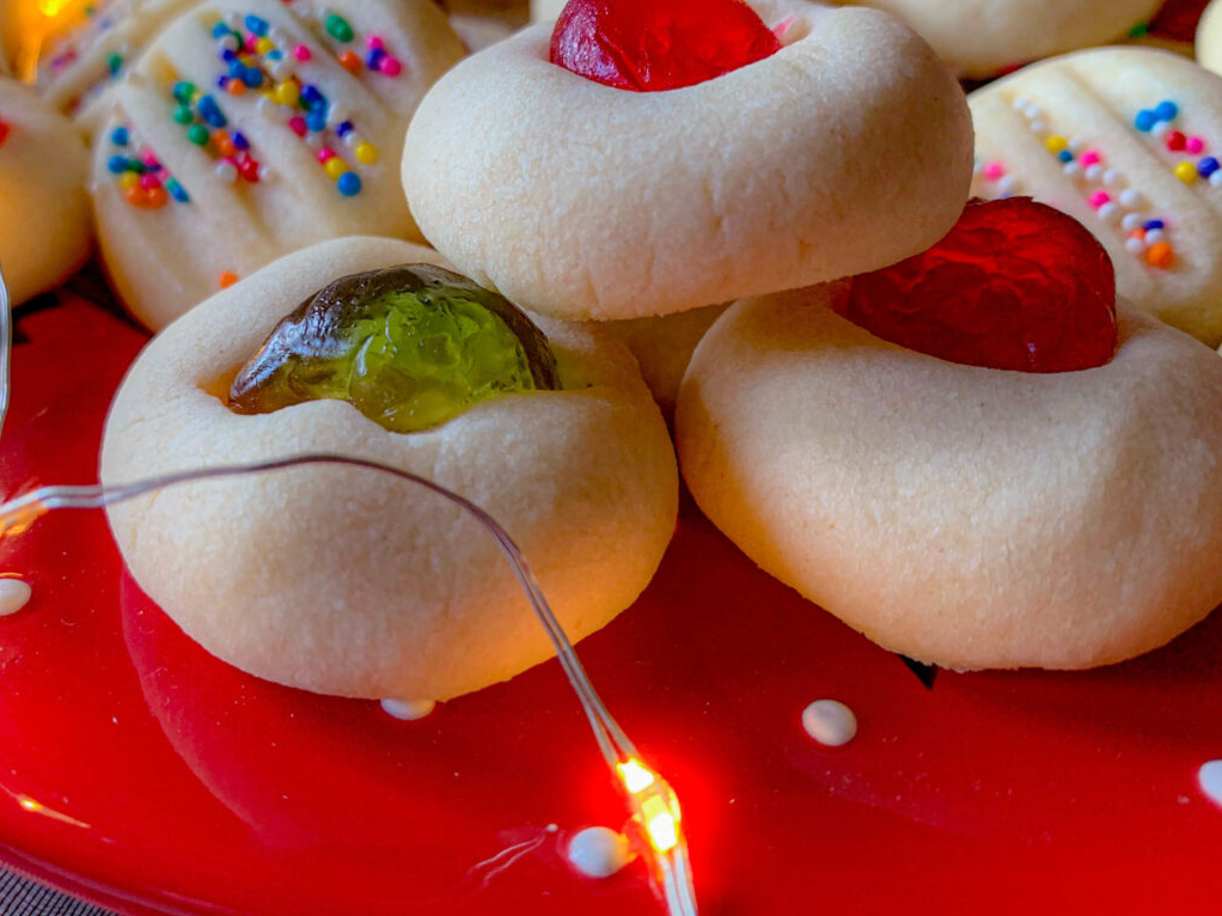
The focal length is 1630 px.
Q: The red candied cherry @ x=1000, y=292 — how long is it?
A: 1.9 cm.
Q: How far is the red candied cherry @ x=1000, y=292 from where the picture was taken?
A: 11.6 cm.
